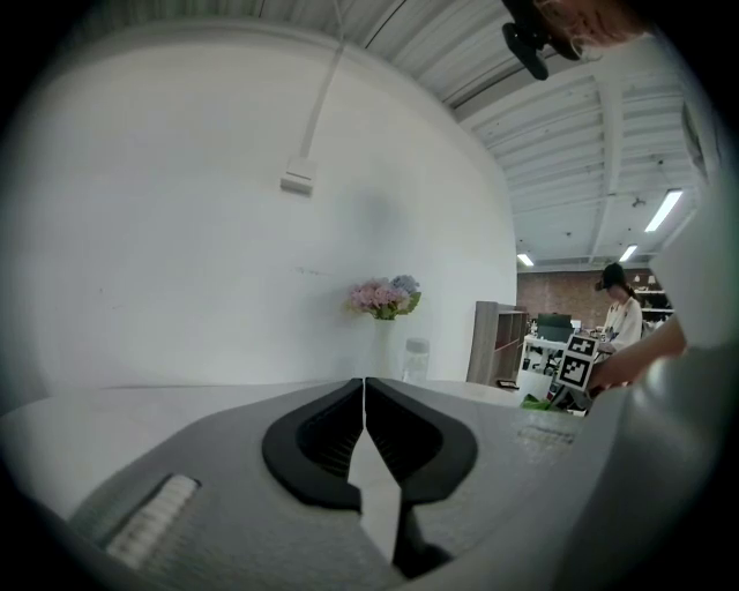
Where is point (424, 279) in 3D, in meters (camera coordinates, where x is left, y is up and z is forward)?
(-0.242, 0.053, 0.687)

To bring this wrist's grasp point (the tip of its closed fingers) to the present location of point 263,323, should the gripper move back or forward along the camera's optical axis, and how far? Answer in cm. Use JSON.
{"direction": "forward", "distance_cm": 29.2}

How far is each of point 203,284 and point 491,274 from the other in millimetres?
1469

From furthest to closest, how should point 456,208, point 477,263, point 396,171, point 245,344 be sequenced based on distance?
point 477,263, point 456,208, point 396,171, point 245,344

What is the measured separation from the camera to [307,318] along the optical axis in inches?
18.08

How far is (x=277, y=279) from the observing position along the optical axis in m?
0.420

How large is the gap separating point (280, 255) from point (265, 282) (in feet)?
0.256

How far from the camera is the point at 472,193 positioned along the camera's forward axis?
95.4 cm

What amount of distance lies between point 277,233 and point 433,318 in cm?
66.1

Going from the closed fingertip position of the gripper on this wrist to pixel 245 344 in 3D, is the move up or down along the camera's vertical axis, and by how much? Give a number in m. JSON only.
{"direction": "down", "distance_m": 0.076}

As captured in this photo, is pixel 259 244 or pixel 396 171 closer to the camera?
pixel 259 244

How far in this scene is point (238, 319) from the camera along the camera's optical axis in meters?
0.370

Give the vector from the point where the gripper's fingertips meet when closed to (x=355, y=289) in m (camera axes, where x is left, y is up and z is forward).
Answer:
(0.033, 0.063, 0.342)

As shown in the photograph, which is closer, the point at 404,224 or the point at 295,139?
the point at 295,139

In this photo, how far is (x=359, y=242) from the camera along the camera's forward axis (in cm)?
53.8

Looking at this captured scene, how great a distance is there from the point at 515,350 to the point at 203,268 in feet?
6.270

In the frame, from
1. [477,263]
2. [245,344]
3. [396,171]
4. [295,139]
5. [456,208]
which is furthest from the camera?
[477,263]

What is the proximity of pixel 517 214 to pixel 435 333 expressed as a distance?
3121 millimetres

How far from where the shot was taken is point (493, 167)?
4.181 feet

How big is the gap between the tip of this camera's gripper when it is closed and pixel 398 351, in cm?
55.0

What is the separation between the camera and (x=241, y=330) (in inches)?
14.73

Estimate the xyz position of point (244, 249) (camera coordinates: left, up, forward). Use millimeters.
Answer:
(297, 106, 376)

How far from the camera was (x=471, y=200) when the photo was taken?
3.079 feet

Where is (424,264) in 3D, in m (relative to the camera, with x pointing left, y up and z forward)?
(-0.244, 0.115, 0.689)

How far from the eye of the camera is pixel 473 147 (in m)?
1.057

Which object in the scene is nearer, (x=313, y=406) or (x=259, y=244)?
(x=313, y=406)

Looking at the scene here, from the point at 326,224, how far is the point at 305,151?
249mm
